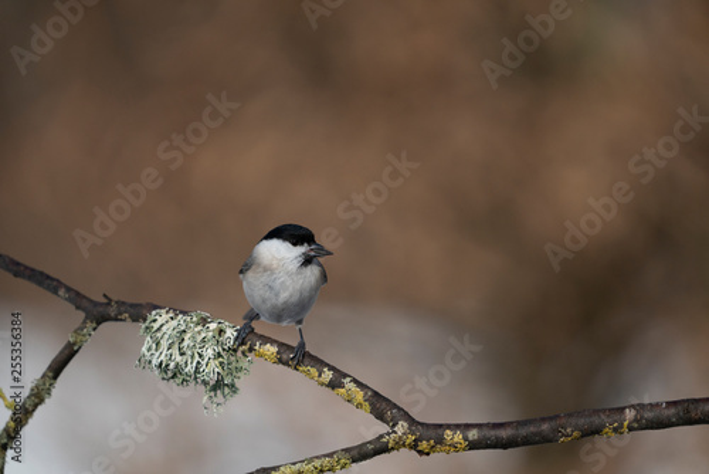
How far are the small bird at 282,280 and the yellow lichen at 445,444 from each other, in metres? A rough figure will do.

0.17m

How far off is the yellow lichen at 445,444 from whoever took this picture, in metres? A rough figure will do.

0.64m

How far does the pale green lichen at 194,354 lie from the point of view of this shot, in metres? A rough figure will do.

0.68m

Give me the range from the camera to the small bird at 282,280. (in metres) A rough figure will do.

0.74m

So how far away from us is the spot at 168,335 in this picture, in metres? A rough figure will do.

0.68m

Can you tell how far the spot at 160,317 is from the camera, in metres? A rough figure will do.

0.68m

